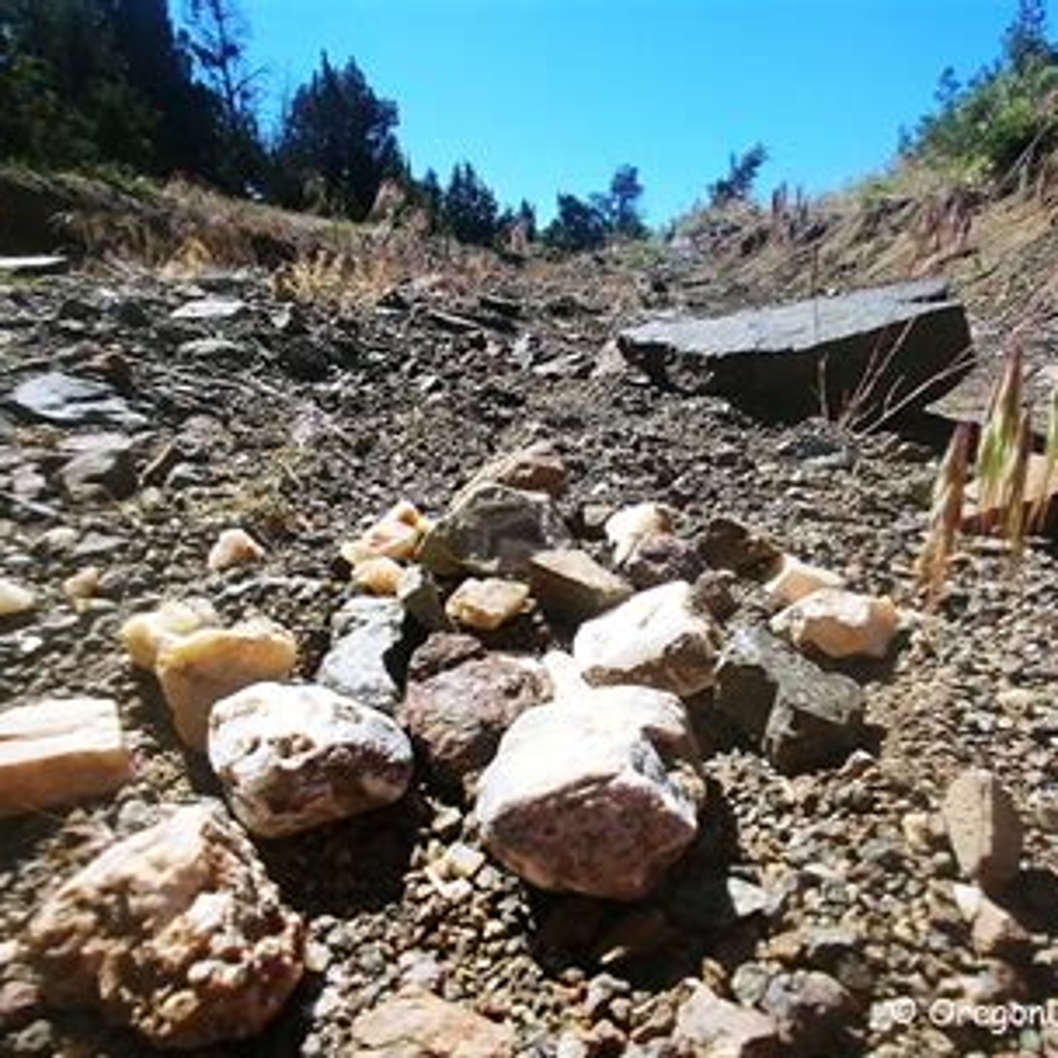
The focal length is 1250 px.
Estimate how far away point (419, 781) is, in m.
0.505
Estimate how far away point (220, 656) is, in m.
0.525
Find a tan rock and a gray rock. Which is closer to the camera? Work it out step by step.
Tan rock: at (172, 934), depth ≈ 41.0 cm
Gray rock: at (816, 353), depth ≈ 100.4 cm
Compare the depths: 41.0 < 100.4
Closer: tan rock
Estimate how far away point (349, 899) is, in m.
0.458
